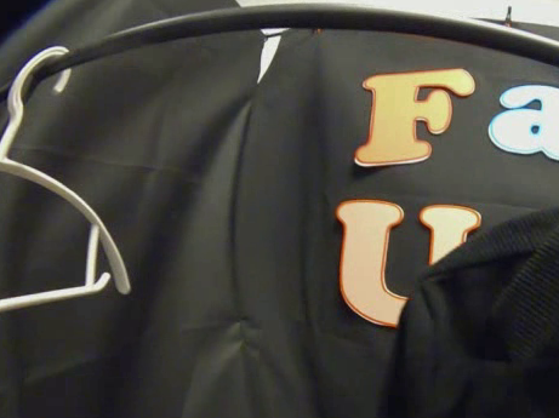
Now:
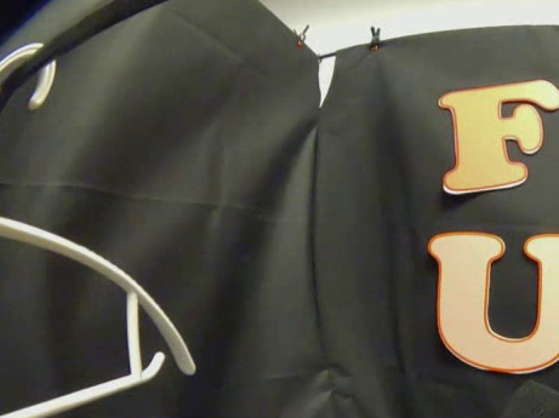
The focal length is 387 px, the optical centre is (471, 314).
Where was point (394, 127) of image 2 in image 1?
[321, 105]
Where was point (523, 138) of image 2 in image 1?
[432, 120]
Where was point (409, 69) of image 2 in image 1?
[343, 53]
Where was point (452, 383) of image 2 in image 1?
[351, 337]
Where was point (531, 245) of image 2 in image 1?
[426, 214]
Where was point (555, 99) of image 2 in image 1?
[468, 87]
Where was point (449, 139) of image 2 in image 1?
[366, 118]
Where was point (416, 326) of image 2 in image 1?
[322, 285]
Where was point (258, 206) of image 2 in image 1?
[192, 171]
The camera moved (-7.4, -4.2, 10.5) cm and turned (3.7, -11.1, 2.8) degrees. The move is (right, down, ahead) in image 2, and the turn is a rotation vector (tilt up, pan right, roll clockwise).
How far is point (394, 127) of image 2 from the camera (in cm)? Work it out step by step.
Match in image 1: (321, 105)
Lens distortion: too large to triangulate
Estimated depth ≈ 90.2 cm
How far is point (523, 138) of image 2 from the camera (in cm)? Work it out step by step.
Match in image 1: (432, 120)
Lens distortion: too large to triangulate
Estimated depth ≈ 80.5 cm
